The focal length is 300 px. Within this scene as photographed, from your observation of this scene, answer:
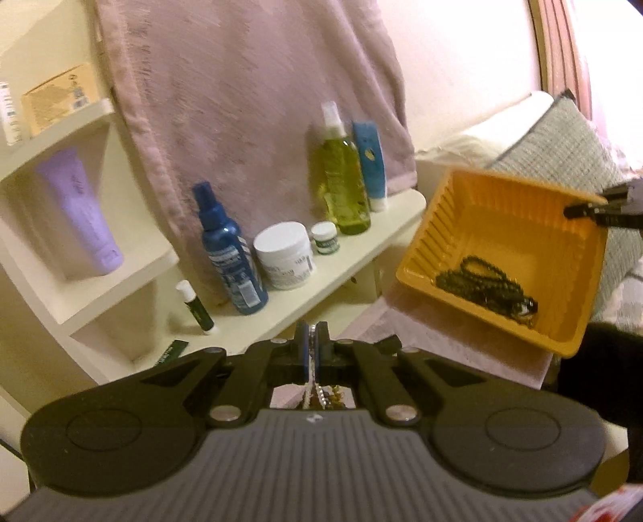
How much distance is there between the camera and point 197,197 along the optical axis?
0.855 ft

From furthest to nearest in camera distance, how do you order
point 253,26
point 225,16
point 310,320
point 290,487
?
point 310,320 > point 253,26 > point 225,16 > point 290,487

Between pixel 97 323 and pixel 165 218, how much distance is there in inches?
5.45

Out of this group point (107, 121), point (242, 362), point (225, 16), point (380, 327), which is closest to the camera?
point (242, 362)

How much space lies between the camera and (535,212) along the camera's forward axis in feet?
1.157

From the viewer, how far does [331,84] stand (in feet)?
1.147

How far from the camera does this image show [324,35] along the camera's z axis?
0.314m

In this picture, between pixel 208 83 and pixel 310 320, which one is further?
pixel 310 320

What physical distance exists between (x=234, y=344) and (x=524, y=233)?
42.6 cm

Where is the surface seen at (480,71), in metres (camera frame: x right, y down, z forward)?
(0.539, -0.596, 0.716)

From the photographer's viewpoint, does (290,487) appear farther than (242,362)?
No

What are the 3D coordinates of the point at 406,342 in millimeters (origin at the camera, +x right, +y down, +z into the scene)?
(118, 110, 355)

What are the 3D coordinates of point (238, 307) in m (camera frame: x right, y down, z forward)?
(-0.084, 0.058, 0.322)

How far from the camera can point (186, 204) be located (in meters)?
0.283

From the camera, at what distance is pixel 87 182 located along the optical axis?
0.188m

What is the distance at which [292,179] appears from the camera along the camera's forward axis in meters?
0.360

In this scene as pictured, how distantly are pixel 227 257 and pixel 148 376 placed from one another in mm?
219

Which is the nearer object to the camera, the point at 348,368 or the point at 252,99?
the point at 348,368

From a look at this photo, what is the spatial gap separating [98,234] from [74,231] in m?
0.022

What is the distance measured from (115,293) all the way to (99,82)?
0.199m

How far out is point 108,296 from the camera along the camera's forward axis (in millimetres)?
187

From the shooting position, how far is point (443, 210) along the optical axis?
42.1 cm

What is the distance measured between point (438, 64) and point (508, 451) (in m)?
0.770
